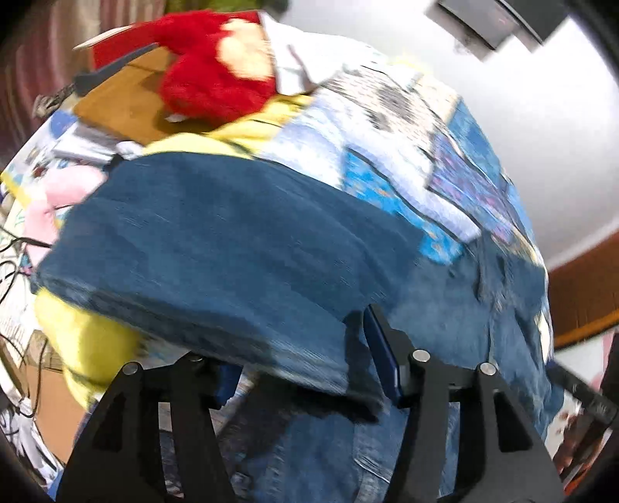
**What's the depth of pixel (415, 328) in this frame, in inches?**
Around 8.3 in

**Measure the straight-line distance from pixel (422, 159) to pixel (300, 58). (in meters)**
Around 0.280 m

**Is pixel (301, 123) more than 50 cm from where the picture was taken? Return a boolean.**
False

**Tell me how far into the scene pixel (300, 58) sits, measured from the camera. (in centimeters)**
Around 32.3 cm

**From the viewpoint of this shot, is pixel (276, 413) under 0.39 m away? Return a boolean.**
True

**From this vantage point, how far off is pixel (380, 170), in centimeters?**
Around 29.3 cm

